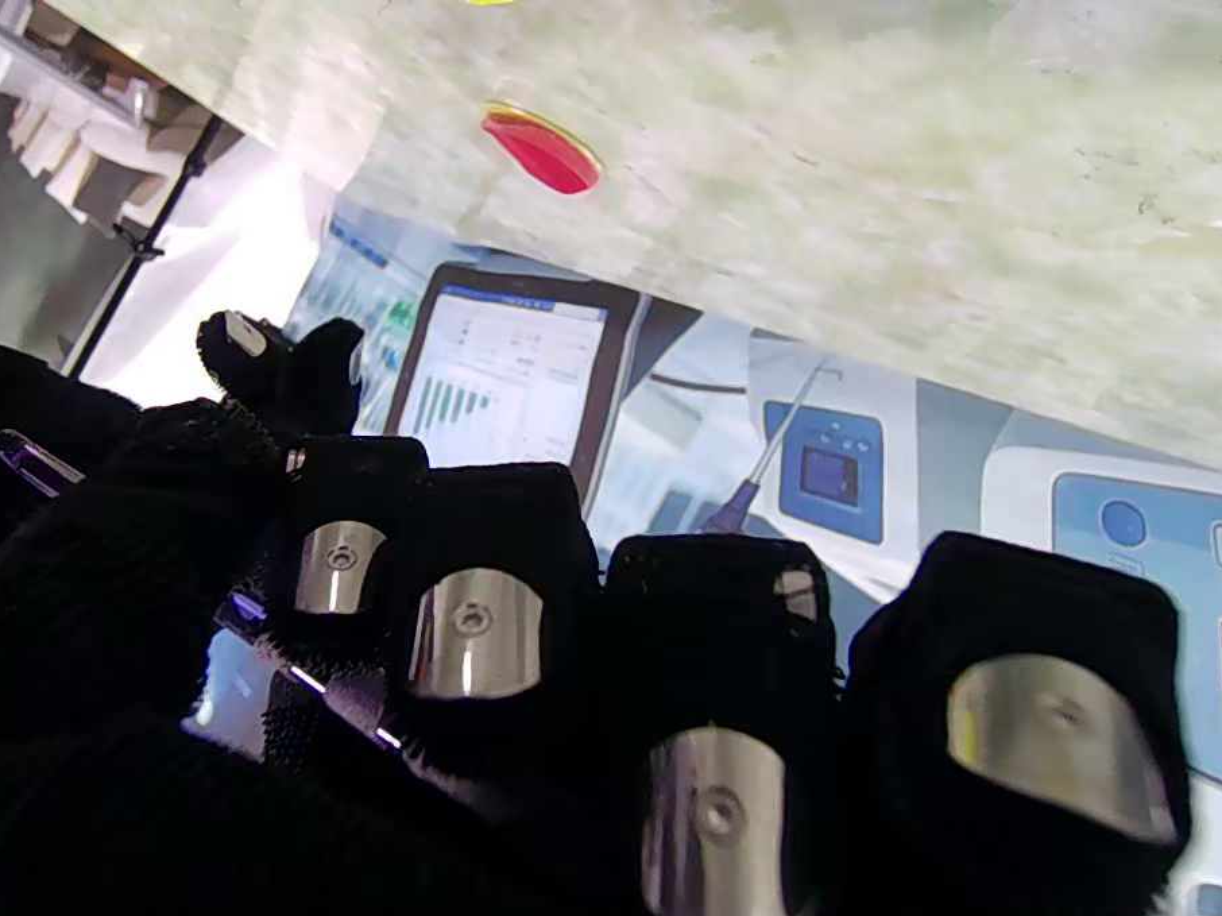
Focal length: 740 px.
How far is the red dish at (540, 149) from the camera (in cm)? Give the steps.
True size: about 8.2 cm
Edge pixels: (486, 108), (595, 185)
Size in pixels = sqrt((595 - 486)^2 + (185 - 108)^2) = 133 px
Distance = focal length * true size / size in pixels = 740 * 8.2 / 133 = 45.6 cm
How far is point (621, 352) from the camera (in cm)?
82.5
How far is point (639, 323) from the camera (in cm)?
82.0
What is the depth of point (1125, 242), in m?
0.272
